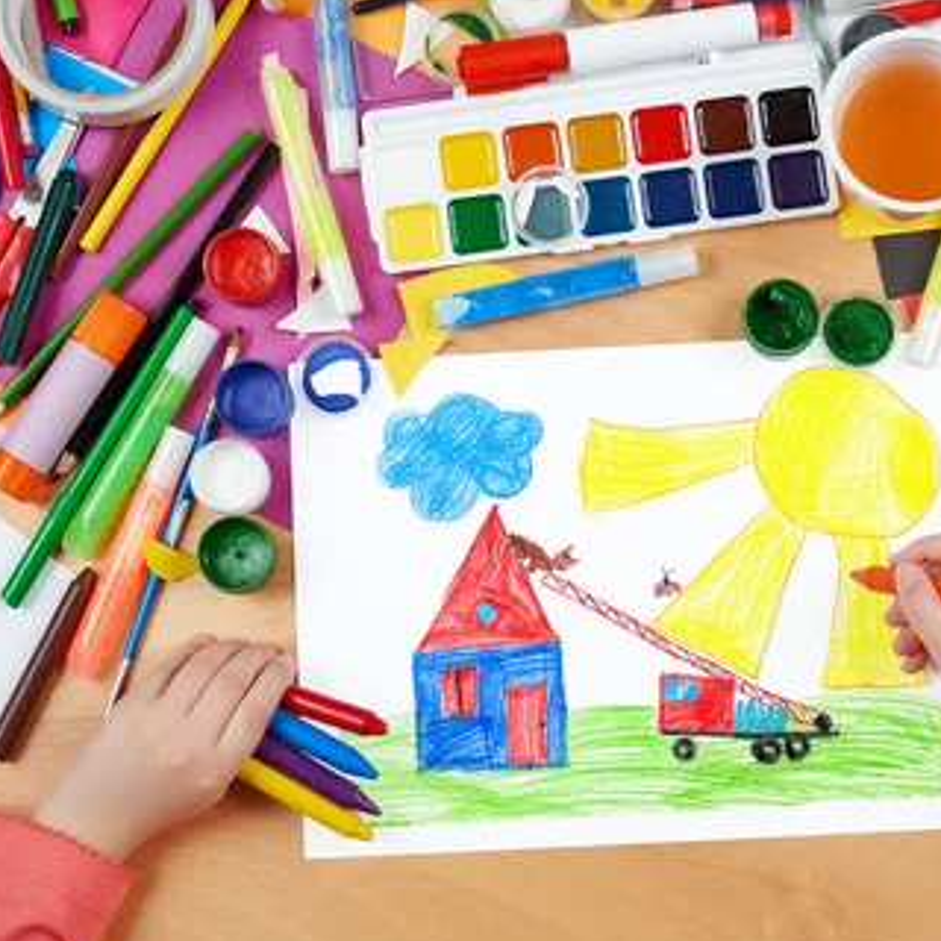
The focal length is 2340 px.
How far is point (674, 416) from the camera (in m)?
1.00
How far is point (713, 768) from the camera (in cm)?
98.5
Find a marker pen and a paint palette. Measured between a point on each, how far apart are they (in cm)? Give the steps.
Marker pen: at (624, 45), depth ≈ 99.8 cm
Paint palette: at (607, 148), depth ≈ 100.3 cm
Gap across the image ≈ 4.4 cm
Depth gap = 100.3 − 99.8 = 0.5 cm
Total distance = √(gap across the image² + depth gap²) = √(4.4² + 0.5²) = 4.4 cm
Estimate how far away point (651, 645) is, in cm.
99.1
